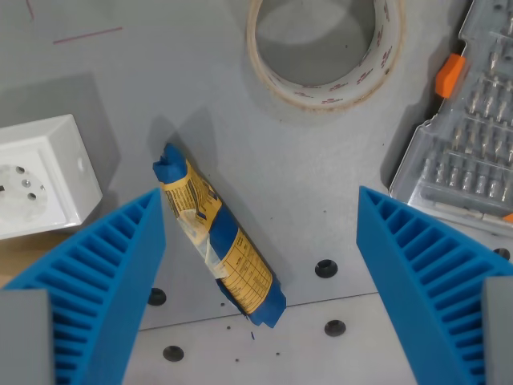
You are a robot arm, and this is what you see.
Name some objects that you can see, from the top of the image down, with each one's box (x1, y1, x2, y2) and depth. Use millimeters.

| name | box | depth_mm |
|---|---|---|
| tape roll | [246, 0, 405, 112] | 289 |
| screwdriver bit set | [390, 0, 513, 237] | 328 |
| white power socket | [0, 115, 102, 239] | 294 |

